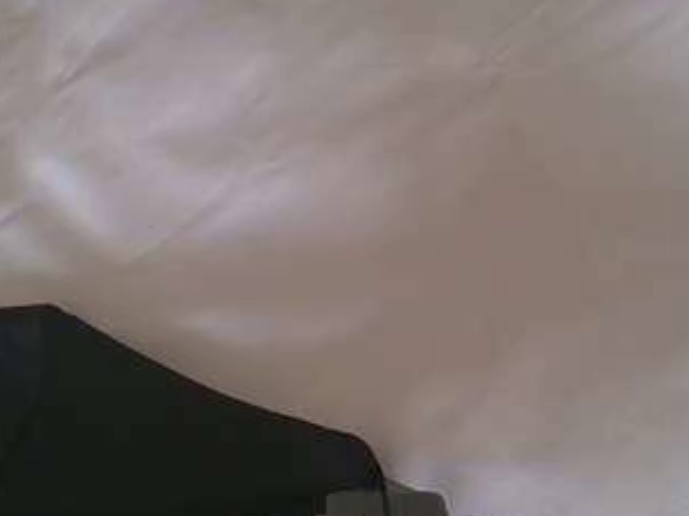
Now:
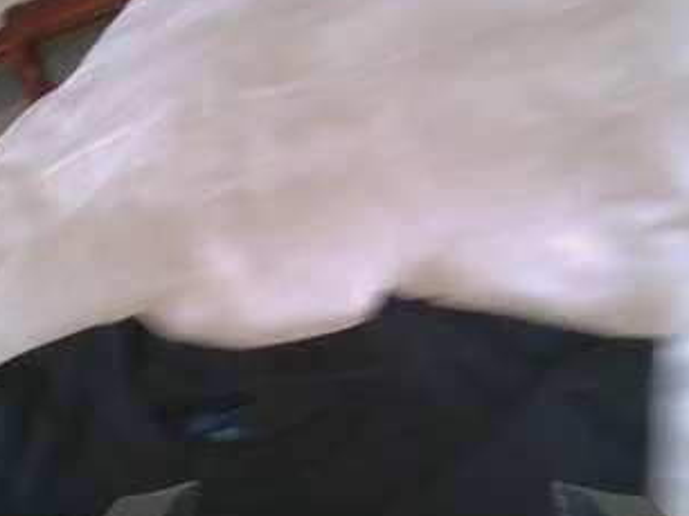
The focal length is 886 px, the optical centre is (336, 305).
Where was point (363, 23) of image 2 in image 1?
out of view
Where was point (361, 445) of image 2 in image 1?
out of view
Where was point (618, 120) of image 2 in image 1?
out of view
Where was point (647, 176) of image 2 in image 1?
out of view
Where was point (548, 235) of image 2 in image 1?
out of view
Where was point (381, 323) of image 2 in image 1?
out of view
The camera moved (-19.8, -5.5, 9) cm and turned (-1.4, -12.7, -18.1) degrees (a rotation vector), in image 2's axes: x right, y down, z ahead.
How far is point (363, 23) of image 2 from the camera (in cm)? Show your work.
Match in image 1: out of view, so can't triangulate
Depth: about 71.1 cm
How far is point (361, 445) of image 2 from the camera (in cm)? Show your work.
Match in image 1: out of view, so can't triangulate
Depth: about 38.6 cm
